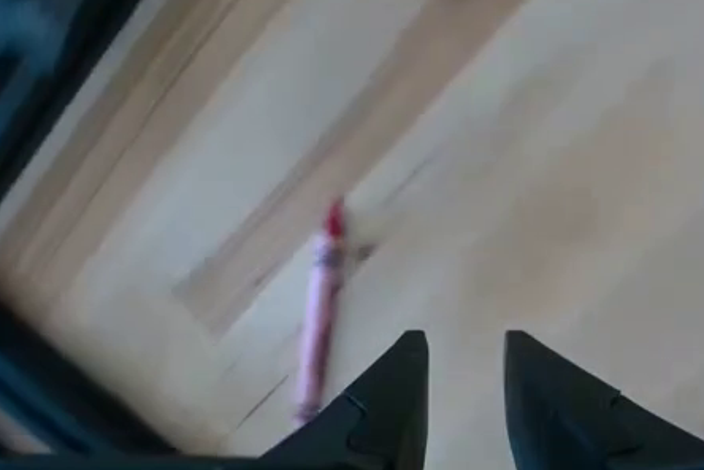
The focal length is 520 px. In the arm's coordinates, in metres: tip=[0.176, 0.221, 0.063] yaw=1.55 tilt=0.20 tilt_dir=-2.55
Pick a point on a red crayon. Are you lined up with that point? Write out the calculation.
Red crayon: at (317, 302)
Spot straight below the gripper: (477, 283)
Offset right in the image ≈ -0.058 m
Offset up in the image ≈ -0.008 m
Image right, in the arm's axes = (cos(yaw), sin(yaw)) = (cos(1.55), sin(1.55)) = (0.021, 1.000)
Image up, in the arm's axes = (-sin(yaw), cos(yaw)) = (-1.000, 0.021)
Move = offset right · image right + offset up · image up = -0.058 · (0.021, 1.000) + (-0.008) · (-1.000, 0.021) = (0.007, -0.058) m
Target = tip + move = (0.176, 0.221) + (0.007, -0.058) = (0.183, 0.163) m
Distance to move = √(0.007² + (-0.058)²) = 0.058 m
Lined up (within 0.02 m)? 0.058 ≥ 0.02, so no
